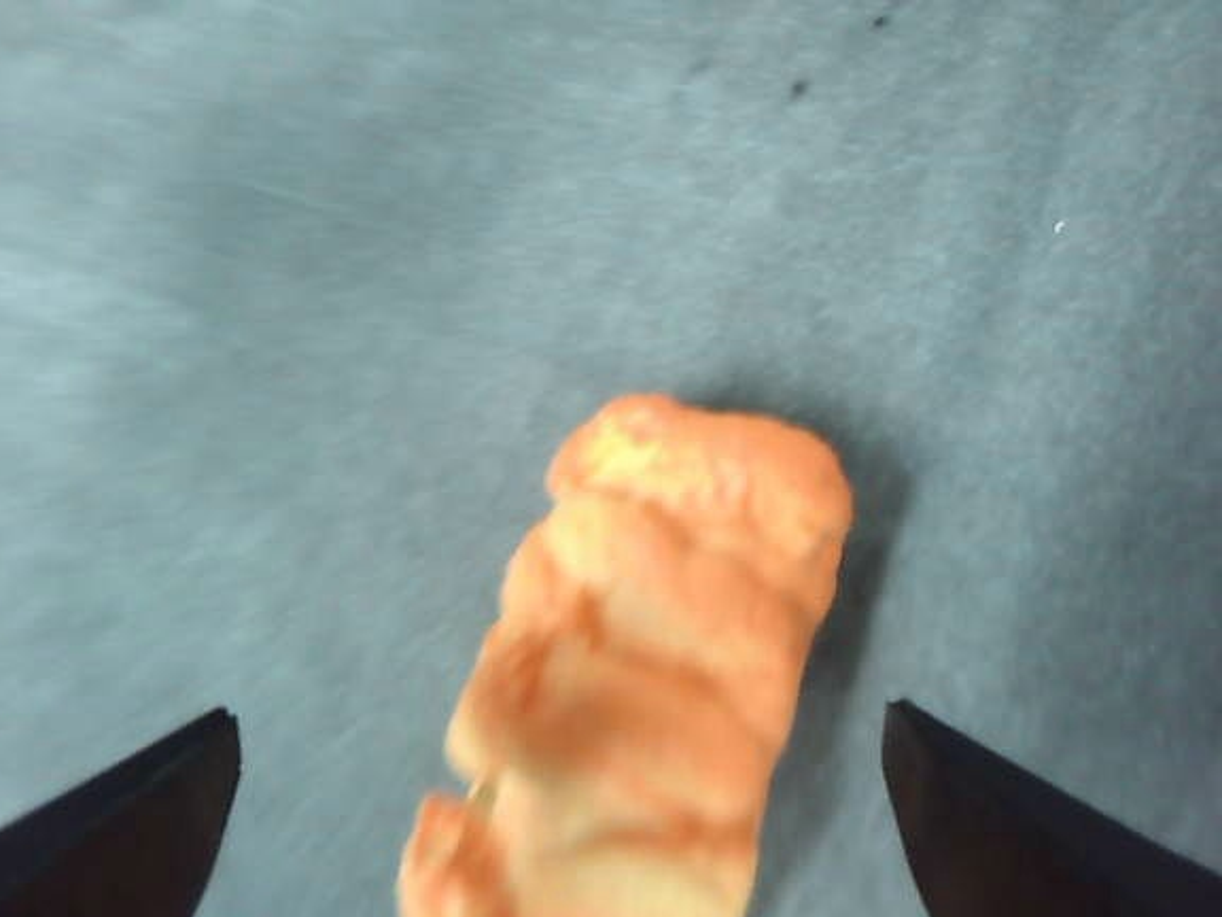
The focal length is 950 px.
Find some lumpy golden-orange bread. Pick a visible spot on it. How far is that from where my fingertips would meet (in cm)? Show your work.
Where the fingertips would meet: at (567, 736), depth ≈ 12.3 cm
Lumpy golden-orange bread: at (620, 722), depth ≈ 15.7 cm
Ahead = object depth − fingertip depth = 15.7 − 12.3 = 3.4 cm
Right of the fingertips ≈ 0.9 cm
Down from the fingertips ≈ 0.6 cm
Total distance = √(ahead² + right² + down²) = √(3.4² + 0.9² + 0.6²) = 3.6 cm
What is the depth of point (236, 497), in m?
0.226
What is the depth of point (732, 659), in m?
0.158
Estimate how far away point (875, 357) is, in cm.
19.5
